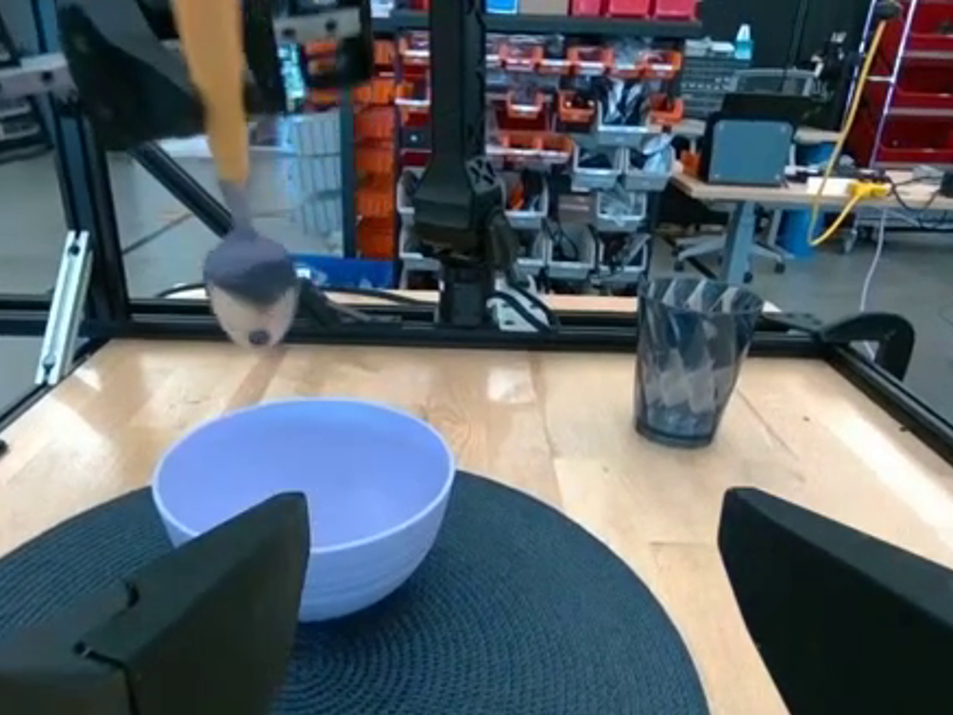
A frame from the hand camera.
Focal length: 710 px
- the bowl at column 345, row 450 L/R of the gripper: Left.
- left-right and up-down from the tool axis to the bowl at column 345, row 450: Left by 69 mm, down by 122 mm.
